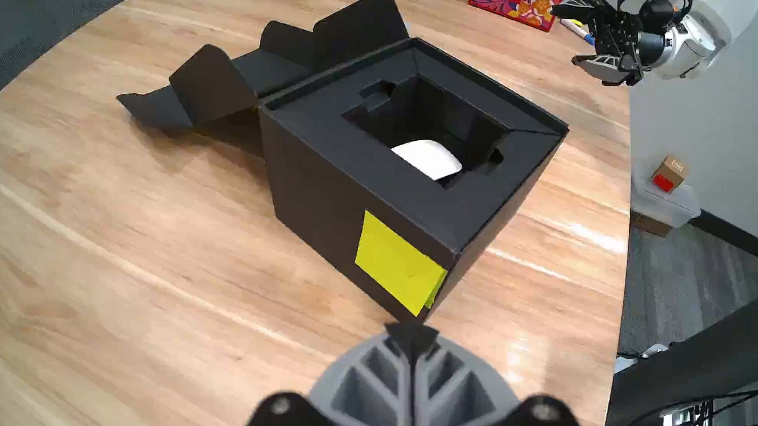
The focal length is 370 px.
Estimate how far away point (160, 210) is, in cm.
39.7
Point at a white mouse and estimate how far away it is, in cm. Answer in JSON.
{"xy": [428, 155], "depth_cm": 39.6}
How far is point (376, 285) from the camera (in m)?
0.361
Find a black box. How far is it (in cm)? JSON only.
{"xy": [330, 129], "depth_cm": 31.4}
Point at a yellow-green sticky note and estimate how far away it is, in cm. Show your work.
Position in the image: (391, 260)
Edges: (359, 238), (435, 297)
Size in pixels = sqrt((435 - 359)^2 + (297 - 238)^2) = 96 px
Physical size ≈ 8.4 cm
Depth = focal length * physical size / size in pixels = 370 * 8.4 / 96 = 32.4 cm
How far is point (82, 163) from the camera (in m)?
0.411
